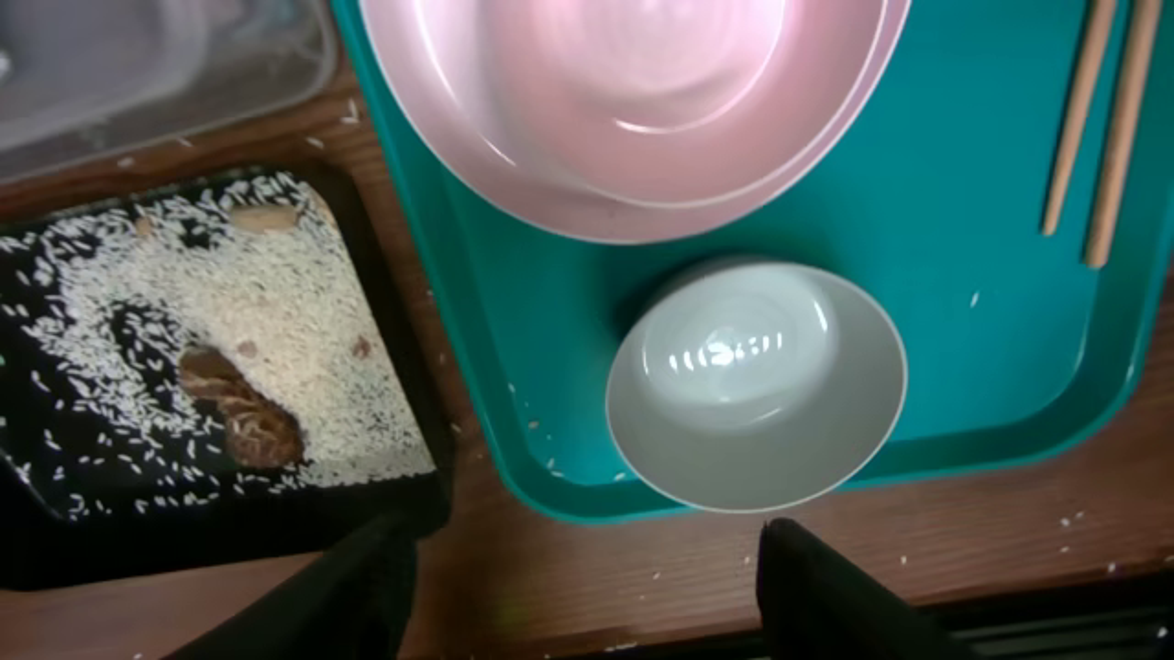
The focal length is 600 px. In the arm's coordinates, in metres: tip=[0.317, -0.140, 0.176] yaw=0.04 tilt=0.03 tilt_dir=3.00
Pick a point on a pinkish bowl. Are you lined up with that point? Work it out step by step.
Pinkish bowl: pixel (626, 136)
Where the gripper would land: (597, 243)
Offset right in the image ≈ 0.011 m
Offset up in the image ≈ 0.040 m
Image right, in the arm's axes = (cos(yaw), sin(yaw)) = (cos(0.04), sin(0.04)) = (0.999, 0.040)
Image up, in the arm's axes = (-sin(yaw), cos(yaw)) = (-0.040, 0.999)
Move = offset right × image right + offset up × image up = 0.011 × (0.999, 0.040) + 0.040 × (-0.040, 0.999) = (0.009, 0.040) m
Target = tip + move = (0.317, -0.140) + (0.009, 0.040) = (0.326, -0.100) m
Distance to move = √(0.009² + 0.040²) = 0.041 m
Lined up (within 0.02 m)? 0.041 ≥ 0.02, so no
